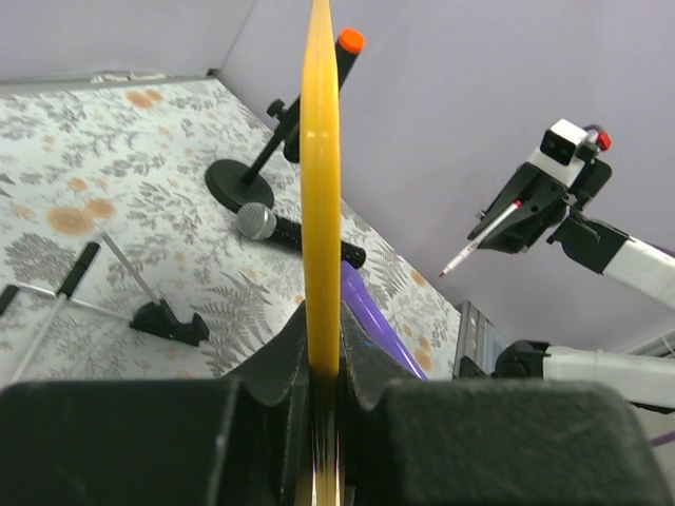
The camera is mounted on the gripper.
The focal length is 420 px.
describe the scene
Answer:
A wrist-camera view of a black gripper holding a long yellow object over a floral-patterned table with a microphone, a black stand, a purple object and some thin rods, with a white and black robot arm on the right.
distance from the spot located at (x=480, y=240) to the spot at pixel (x=135, y=189)? Reply in plain English.
Answer:
A straight line from the spot located at (x=480, y=240) to the spot at pixel (x=135, y=189) would be 423 millimetres long.
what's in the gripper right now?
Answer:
A long yellow object
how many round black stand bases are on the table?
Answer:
Just one
